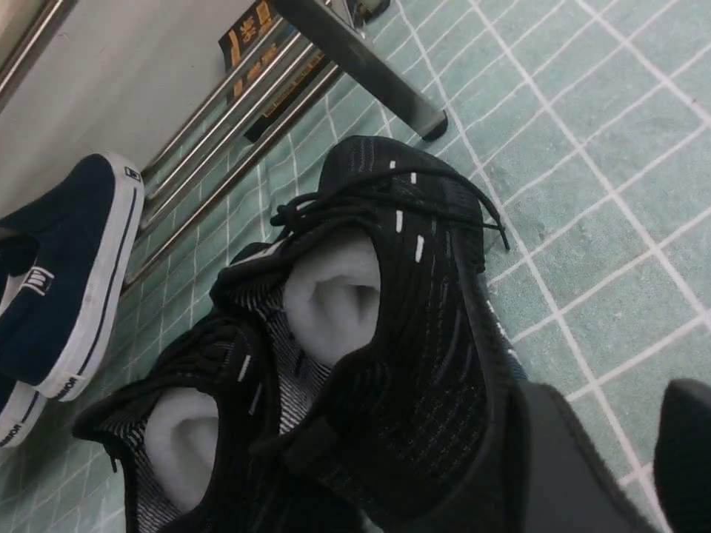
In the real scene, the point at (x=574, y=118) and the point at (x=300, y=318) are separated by 17.7 cm, point to point.
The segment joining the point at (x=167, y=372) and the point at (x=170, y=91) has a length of 58.1 cm.
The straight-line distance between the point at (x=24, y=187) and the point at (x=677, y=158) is 78.9 cm.
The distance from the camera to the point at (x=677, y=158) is 29.6 cm.
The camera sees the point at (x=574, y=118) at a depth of 35.5 cm.
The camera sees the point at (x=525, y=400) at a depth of 10.3 cm.
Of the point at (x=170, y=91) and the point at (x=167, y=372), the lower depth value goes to the point at (x=167, y=372).
